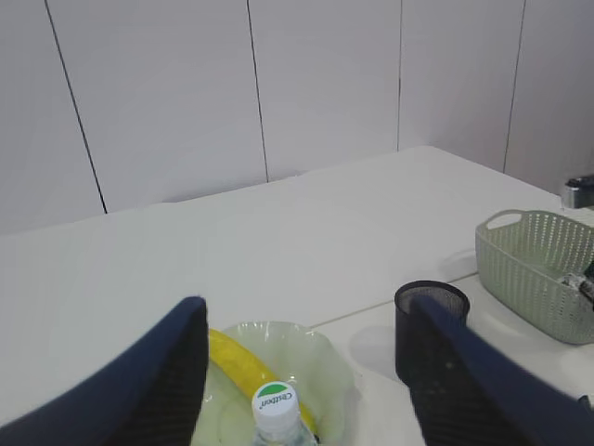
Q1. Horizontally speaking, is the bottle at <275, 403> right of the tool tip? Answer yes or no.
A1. No

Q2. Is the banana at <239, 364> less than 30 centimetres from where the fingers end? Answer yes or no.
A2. No

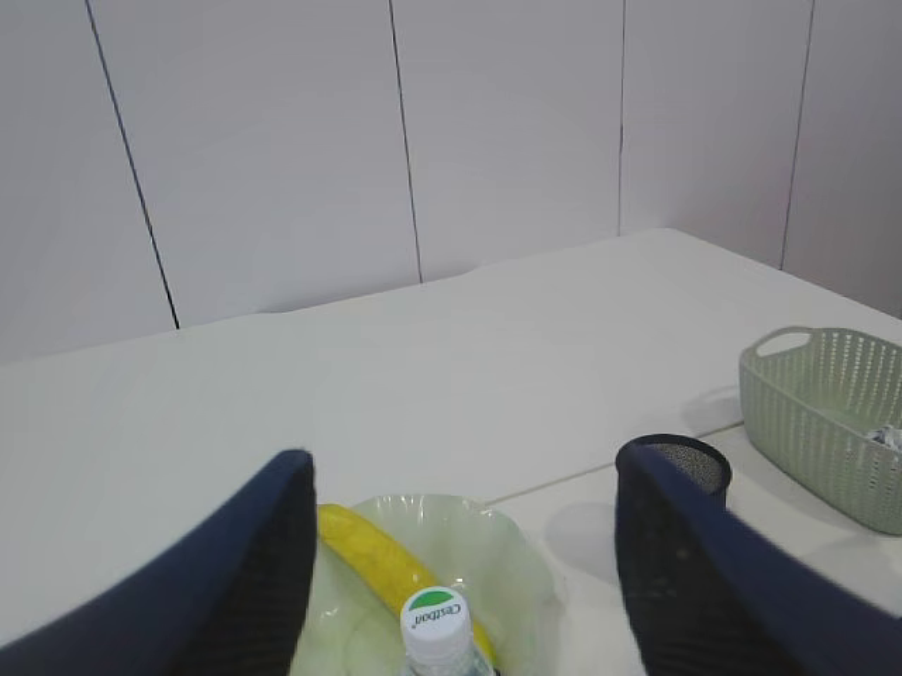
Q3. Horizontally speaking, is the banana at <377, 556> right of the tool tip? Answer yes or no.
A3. No

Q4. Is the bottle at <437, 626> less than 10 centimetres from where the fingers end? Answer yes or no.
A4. No

